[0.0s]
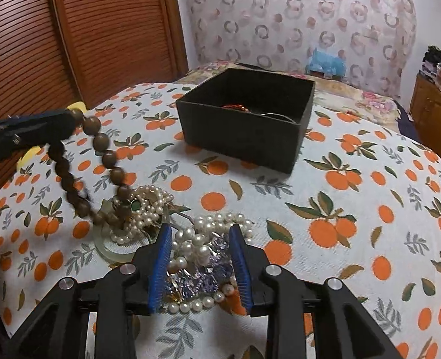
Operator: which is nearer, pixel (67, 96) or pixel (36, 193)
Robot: pixel (36, 193)
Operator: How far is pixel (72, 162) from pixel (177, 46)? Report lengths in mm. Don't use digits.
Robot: one thousand three hundred twenty-nine millimetres
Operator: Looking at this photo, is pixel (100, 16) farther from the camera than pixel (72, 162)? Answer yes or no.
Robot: yes
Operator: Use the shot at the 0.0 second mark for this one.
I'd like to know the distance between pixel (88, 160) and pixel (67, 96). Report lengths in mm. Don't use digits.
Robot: seven hundred fifty millimetres
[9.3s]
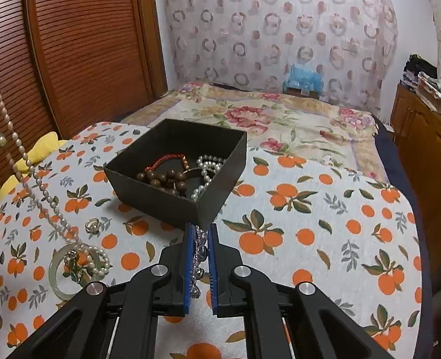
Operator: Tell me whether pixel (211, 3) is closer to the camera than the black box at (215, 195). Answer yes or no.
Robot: no
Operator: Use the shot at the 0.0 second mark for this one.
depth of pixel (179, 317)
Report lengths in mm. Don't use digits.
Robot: one hundred thirteen millimetres
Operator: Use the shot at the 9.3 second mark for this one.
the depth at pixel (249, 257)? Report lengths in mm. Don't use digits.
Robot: one hundred ninety-one millimetres
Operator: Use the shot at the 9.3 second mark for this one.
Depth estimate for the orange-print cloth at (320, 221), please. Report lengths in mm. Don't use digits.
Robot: two hundred sixteen millimetres
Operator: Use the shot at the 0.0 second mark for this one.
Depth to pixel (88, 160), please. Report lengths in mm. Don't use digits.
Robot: two hundred forty-two millimetres
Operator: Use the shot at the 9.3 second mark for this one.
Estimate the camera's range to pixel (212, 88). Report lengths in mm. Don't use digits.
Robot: one thousand three hundred fifty-six millimetres
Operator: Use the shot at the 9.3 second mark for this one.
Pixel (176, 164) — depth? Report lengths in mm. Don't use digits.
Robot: two hundred ninety-nine millimetres
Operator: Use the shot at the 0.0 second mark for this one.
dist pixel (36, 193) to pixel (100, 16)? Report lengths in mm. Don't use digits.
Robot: nine hundred forty-four millimetres
